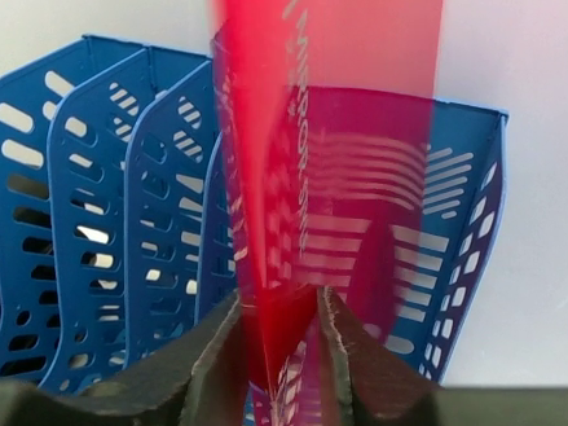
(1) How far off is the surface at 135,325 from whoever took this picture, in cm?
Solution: It's roughly 35.7 centimeters from the lens.
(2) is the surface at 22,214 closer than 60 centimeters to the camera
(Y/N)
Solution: Y
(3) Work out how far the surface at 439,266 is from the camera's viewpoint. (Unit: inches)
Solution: Approximately 15.2 inches.
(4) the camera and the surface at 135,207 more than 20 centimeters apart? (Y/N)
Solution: Y
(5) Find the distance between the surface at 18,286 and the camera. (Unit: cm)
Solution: Around 38.2 centimeters.
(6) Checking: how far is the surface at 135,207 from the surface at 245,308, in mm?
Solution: About 214 millimeters apart.
